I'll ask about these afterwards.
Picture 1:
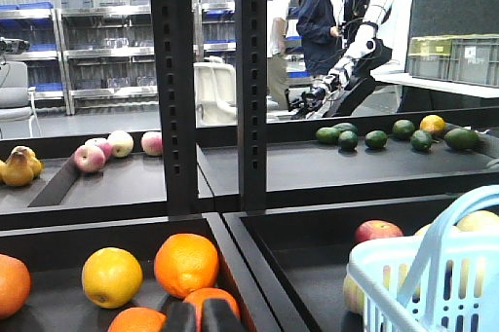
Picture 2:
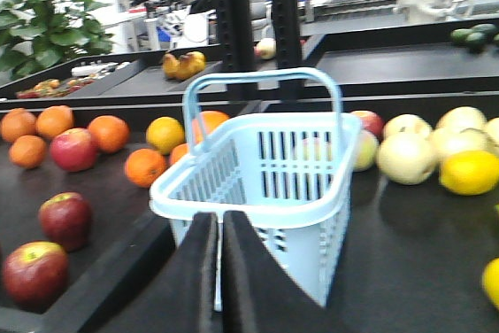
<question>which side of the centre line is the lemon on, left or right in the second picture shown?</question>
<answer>Right</answer>
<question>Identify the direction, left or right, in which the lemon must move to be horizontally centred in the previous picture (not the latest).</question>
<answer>Right</answer>
